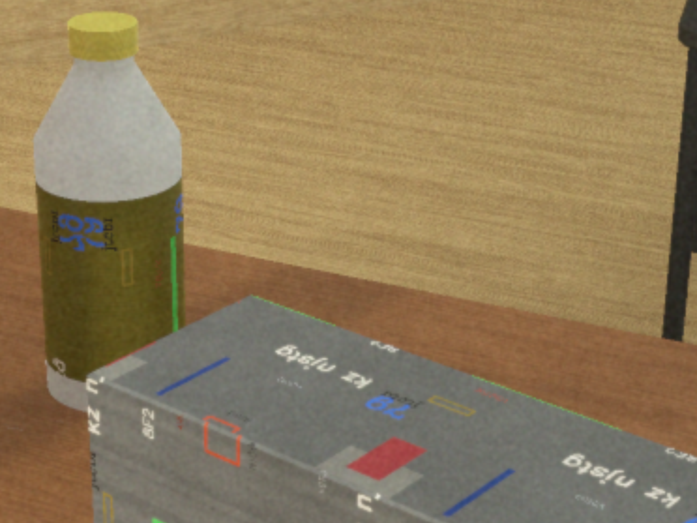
So how far away from us is the surface at x=147, y=150 in this picture in inches?
=> around 33 inches
So how far away from us is the bottle @ x=107, y=210 in this picture in inches?
=> around 33 inches
So how far away from us is the surface at x=122, y=89 in this picture in inches?
=> around 32 inches
So how far away from us is the surface at x=660, y=310 in this picture in inches?
=> around 106 inches
So how far away from us is the surface at x=165, y=192 in this picture in inches?
=> around 33 inches
So how far away from us is the surface at x=66, y=128 in this picture in inches?
=> around 32 inches
Tell which is farther away: the surface at x=338, y=458 or the surface at x=203, y=235.
=> the surface at x=203, y=235
